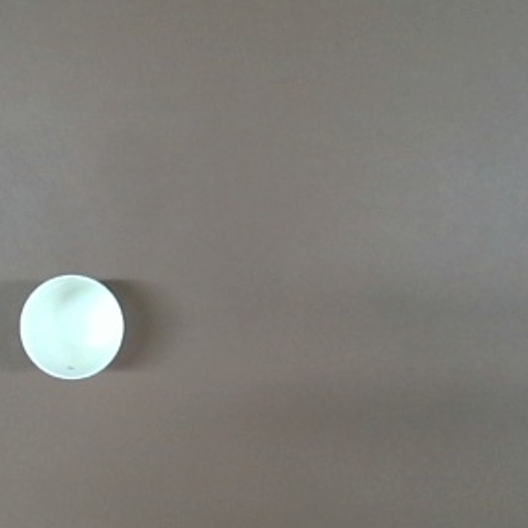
| object width the upright white cup @ (x=70, y=329) | 0.08 m |
